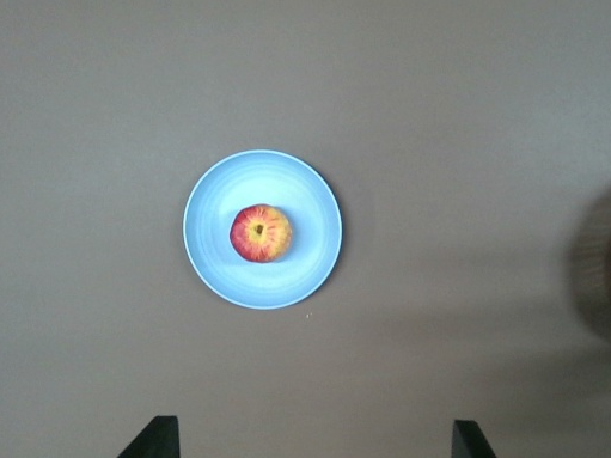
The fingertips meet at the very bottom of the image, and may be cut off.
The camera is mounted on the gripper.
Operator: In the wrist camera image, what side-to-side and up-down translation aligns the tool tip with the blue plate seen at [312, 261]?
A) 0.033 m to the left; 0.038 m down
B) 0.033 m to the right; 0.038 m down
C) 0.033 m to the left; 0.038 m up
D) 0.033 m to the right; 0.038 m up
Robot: C) 0.033 m to the left; 0.038 m up
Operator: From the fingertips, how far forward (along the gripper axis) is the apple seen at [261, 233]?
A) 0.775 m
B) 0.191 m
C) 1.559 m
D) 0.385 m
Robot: D) 0.385 m
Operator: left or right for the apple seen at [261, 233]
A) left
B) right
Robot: A) left
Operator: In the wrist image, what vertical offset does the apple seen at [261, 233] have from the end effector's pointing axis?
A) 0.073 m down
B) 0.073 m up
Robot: B) 0.073 m up
